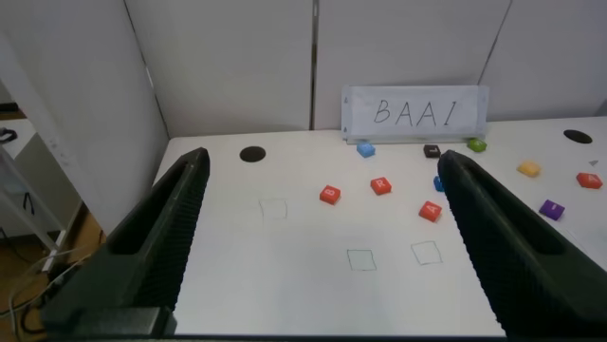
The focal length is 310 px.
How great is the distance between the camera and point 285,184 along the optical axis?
2.035 feet

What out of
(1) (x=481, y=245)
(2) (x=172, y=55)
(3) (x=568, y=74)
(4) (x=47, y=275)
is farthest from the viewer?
(4) (x=47, y=275)

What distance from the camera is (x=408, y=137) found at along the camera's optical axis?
717mm

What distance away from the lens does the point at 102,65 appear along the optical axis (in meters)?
0.488

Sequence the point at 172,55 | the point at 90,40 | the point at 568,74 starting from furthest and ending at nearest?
1. the point at 568,74
2. the point at 172,55
3. the point at 90,40

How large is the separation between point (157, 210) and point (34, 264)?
4.968 feet

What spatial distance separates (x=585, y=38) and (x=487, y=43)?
0.774 ft

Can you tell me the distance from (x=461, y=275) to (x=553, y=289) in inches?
18.62

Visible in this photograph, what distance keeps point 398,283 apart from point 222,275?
27.0 centimetres

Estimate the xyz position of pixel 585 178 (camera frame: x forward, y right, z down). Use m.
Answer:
(0.619, 0.588, 0.016)

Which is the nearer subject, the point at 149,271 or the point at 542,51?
the point at 149,271

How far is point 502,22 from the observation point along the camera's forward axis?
0.645m

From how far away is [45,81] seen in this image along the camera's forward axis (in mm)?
361

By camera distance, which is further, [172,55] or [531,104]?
[531,104]

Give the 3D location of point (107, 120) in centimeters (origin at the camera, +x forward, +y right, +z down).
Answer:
(49.6, -31.1, -8.1)

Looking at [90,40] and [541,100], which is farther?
[541,100]

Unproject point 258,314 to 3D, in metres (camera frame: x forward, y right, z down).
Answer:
(0.427, -0.055, 0.202)

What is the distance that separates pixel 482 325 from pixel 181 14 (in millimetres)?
718

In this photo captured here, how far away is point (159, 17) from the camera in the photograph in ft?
1.913

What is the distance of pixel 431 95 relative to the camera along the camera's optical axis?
0.705 meters

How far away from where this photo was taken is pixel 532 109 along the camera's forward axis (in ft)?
2.654

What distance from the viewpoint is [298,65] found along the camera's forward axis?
656 millimetres

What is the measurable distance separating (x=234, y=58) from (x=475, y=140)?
574mm
